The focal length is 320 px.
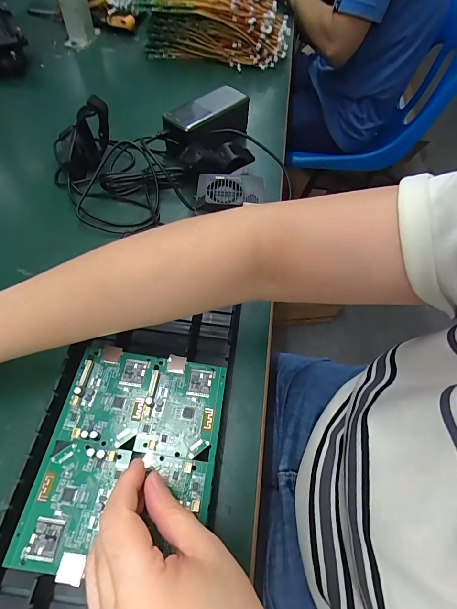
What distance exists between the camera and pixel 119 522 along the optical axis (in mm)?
158

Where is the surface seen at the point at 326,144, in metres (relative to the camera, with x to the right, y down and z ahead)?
(0.301, -0.493, 0.996)

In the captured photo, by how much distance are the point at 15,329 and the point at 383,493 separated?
0.948 feet

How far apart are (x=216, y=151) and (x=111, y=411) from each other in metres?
0.344

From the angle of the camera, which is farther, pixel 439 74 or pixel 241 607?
pixel 439 74

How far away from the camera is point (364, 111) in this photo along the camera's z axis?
87.7 cm

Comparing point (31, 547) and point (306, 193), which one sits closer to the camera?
point (31, 547)

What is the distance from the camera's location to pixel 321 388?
0.428m

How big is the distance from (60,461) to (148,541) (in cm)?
10.3

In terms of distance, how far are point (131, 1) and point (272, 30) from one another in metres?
0.301

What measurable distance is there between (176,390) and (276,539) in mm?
230

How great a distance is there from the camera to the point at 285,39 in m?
0.614

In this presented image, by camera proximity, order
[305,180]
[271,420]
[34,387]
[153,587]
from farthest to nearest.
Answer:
[305,180], [271,420], [34,387], [153,587]

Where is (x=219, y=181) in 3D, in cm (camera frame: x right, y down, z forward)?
(-1.0, -13.5, 35.7)

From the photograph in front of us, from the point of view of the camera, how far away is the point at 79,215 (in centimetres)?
38.9

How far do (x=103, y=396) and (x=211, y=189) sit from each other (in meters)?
0.234

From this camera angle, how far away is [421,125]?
0.922 meters

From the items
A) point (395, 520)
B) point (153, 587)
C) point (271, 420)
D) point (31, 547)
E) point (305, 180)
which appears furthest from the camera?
point (305, 180)

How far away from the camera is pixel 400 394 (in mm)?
251

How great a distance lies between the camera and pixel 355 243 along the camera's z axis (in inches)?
8.33

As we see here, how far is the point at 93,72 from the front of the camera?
65.9 centimetres

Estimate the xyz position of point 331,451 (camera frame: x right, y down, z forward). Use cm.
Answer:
(11.0, 15.7, 34.4)

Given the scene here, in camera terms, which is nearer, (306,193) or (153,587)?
(153,587)
